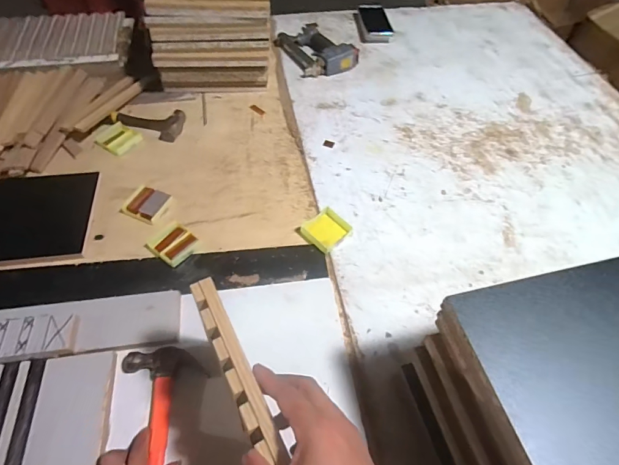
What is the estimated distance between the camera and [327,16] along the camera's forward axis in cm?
106.0

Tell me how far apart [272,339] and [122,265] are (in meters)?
0.278

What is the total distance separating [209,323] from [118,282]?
316mm

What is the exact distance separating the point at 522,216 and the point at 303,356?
480 millimetres

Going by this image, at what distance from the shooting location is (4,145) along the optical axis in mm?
681

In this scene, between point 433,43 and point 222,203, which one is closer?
point 222,203

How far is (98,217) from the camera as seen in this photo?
649mm

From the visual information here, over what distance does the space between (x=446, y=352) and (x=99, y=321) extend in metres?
0.440

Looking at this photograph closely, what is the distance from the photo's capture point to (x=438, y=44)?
1003 millimetres

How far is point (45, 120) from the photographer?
0.718 m

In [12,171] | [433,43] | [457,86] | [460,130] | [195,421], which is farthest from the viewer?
[433,43]

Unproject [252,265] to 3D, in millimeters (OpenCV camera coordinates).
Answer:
(-93, 54, 616)

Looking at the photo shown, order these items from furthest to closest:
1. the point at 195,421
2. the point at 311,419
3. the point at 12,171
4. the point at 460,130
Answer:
1. the point at 460,130
2. the point at 12,171
3. the point at 195,421
4. the point at 311,419

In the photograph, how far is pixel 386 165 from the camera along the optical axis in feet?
2.477

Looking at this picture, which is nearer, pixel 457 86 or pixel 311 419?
pixel 311 419

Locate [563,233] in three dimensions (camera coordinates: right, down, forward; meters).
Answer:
(0.445, 0.002, 0.671)

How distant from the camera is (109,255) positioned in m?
0.610

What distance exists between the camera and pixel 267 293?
22.14 inches

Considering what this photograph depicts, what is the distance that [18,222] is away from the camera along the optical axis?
73.8 cm

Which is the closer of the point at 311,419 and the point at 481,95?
the point at 311,419

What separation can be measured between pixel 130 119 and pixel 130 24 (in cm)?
34.9

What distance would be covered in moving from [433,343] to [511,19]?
105.8 centimetres

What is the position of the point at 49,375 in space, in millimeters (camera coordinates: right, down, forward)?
(-323, 177, 468)
